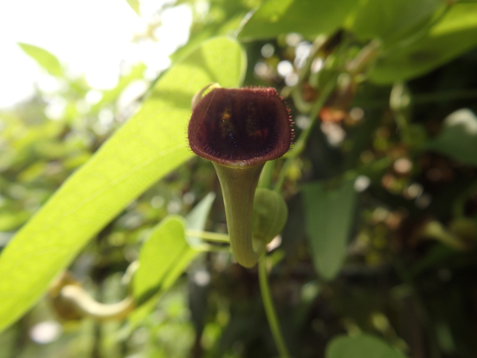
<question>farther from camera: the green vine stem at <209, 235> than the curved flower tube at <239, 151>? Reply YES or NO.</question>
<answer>YES</answer>
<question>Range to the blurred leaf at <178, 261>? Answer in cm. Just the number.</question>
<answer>14.2</answer>
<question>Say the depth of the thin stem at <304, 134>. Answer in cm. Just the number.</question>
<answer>13.0</answer>
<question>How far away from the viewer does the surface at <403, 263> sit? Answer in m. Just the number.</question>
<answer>0.202</answer>
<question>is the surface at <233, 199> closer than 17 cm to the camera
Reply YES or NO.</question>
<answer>YES</answer>
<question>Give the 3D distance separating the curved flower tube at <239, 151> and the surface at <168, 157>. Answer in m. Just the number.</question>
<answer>0.022</answer>
